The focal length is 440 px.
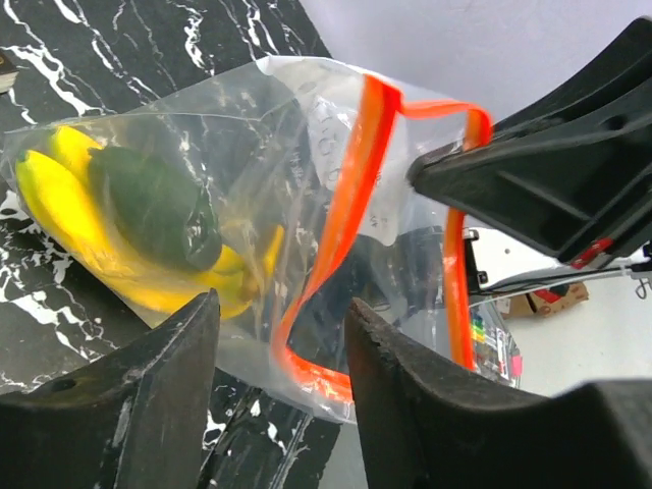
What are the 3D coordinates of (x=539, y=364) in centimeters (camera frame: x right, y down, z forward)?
(124.5, 70.4, 268.6)

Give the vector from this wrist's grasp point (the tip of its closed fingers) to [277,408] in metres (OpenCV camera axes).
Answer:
(-0.031, 0.138, 0.273)

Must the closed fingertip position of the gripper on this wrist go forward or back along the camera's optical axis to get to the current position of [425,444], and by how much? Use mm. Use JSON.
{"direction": "back", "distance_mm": 86}

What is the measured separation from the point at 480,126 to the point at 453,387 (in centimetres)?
15.2

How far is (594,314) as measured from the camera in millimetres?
2776

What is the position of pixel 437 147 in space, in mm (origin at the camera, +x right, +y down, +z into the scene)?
(50, -44, 207)

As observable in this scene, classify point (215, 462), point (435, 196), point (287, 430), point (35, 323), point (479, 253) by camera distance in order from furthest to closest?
point (479, 253) → point (287, 430) → point (215, 462) → point (35, 323) → point (435, 196)

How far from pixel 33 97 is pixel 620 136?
356 millimetres

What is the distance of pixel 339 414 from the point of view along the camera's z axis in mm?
210

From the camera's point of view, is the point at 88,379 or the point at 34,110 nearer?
the point at 88,379

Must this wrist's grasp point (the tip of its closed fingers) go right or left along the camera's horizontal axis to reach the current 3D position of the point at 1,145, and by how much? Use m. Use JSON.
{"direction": "left", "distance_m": 0.202}

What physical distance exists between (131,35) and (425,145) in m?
0.312

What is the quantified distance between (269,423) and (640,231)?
329mm

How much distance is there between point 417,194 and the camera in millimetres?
217

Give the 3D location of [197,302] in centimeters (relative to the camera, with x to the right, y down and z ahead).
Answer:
(-3.9, 1.7, 12.9)

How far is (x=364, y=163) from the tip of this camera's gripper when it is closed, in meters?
0.065

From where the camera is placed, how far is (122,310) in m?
0.319

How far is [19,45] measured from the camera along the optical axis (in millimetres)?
298

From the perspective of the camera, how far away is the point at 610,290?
2.842 meters

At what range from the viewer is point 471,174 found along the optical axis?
0.203 m

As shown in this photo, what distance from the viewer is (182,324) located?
0.355 ft

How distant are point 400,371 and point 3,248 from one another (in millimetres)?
287

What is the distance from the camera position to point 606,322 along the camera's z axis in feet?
8.832

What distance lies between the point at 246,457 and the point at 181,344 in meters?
0.331

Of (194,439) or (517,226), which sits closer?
(194,439)

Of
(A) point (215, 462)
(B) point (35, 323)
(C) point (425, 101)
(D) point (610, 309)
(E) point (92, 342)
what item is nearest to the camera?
(C) point (425, 101)

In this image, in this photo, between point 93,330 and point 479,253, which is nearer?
point 93,330
